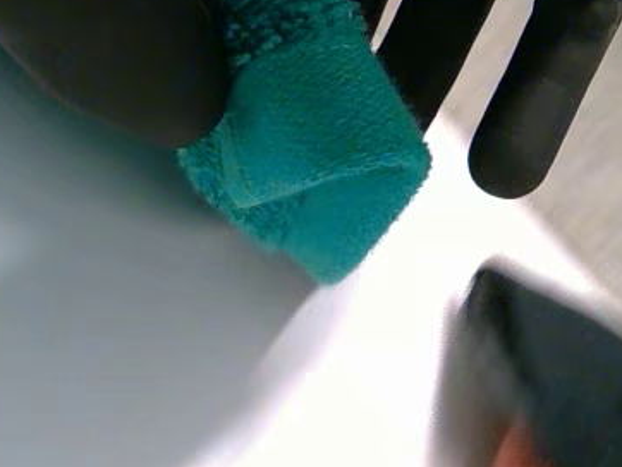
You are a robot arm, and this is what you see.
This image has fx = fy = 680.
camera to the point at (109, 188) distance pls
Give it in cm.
23.6 centimetres
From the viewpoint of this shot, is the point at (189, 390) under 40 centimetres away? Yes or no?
Yes
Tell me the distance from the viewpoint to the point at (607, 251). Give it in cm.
56.0 centimetres
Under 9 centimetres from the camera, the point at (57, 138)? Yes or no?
No
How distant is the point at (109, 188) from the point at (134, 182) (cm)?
1.3 centimetres
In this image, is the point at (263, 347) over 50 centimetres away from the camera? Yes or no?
No
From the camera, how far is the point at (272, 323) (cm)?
25.1 centimetres
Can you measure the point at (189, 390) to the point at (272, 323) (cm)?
5.1 centimetres
